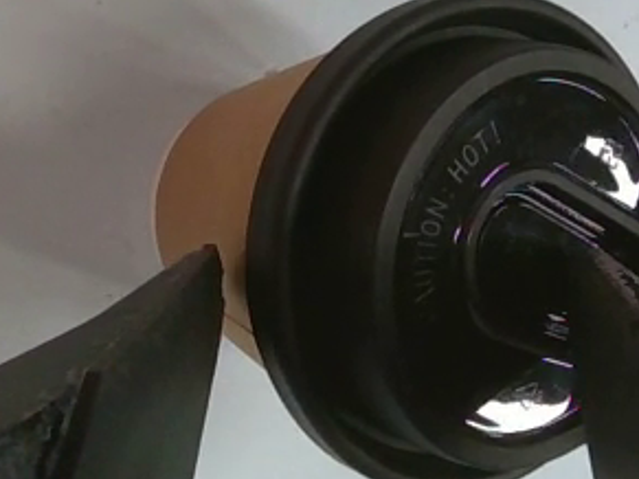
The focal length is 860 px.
the spot at [310, 157]-to-spot at [262, 49] depth gap ... 3.7 in
measured depth of the spot at [453, 56] ... 5.4 in
the spot at [102, 9] depth ... 8.1 in
the spot at [481, 330] range from camera ... 5.4 in
